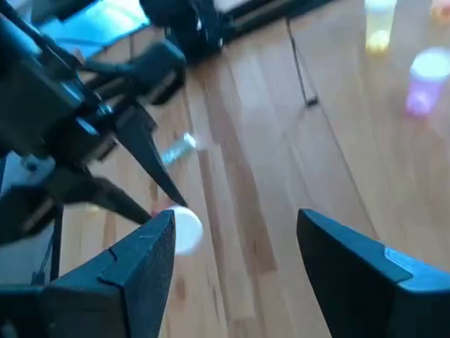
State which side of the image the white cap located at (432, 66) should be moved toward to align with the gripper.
Left
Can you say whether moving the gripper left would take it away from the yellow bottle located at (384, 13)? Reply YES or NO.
YES
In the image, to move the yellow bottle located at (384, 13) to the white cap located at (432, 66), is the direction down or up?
Down
